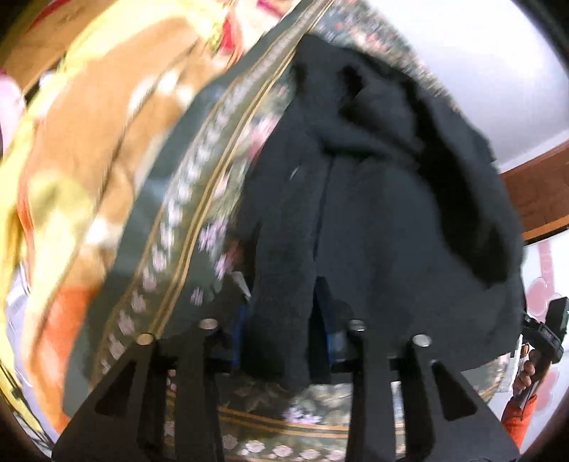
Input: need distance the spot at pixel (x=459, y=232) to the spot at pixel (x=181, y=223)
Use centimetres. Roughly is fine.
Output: 24 centimetres.
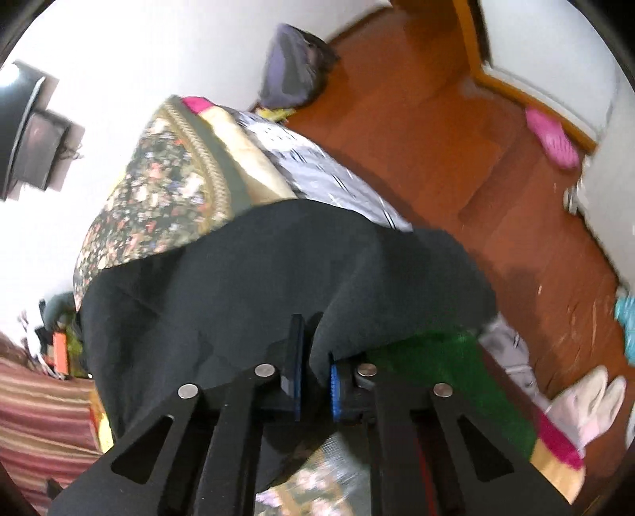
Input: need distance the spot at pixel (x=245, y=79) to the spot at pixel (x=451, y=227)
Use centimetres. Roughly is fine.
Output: 131 centimetres.
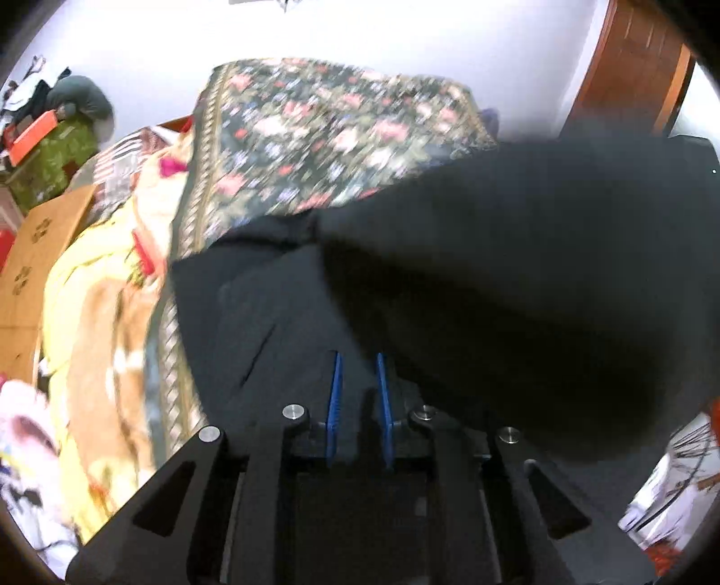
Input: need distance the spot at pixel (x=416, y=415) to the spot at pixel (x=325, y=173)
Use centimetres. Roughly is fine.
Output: 36 centimetres.
